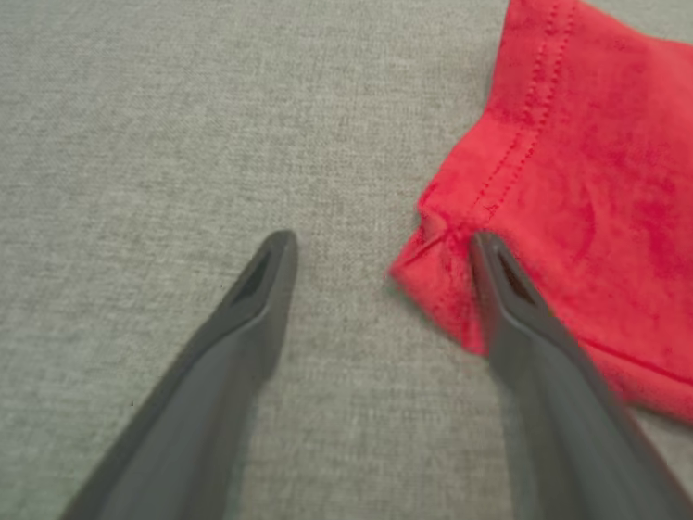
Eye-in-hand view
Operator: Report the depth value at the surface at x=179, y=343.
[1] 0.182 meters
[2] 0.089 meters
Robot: 2
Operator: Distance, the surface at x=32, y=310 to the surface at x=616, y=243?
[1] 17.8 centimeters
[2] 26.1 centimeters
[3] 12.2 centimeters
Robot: 3
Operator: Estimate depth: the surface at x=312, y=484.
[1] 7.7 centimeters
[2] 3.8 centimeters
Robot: 1
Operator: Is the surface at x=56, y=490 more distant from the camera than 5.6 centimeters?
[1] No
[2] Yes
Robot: 2
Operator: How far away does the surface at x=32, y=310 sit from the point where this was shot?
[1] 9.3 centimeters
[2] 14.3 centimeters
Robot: 1
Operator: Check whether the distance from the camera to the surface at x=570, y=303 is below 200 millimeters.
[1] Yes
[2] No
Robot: 1
